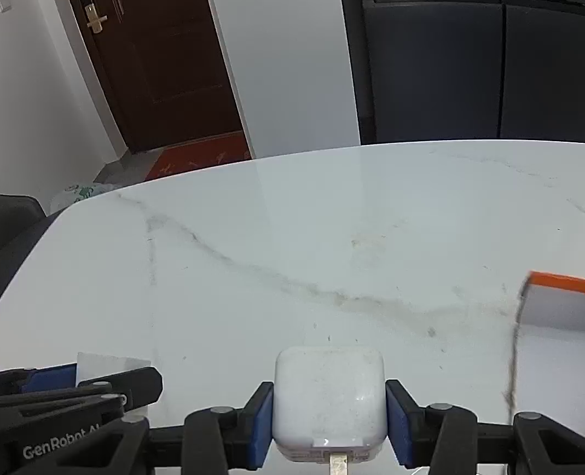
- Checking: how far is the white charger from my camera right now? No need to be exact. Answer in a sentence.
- Seen from the camera, the white charger lies at a depth of 0.12 metres.
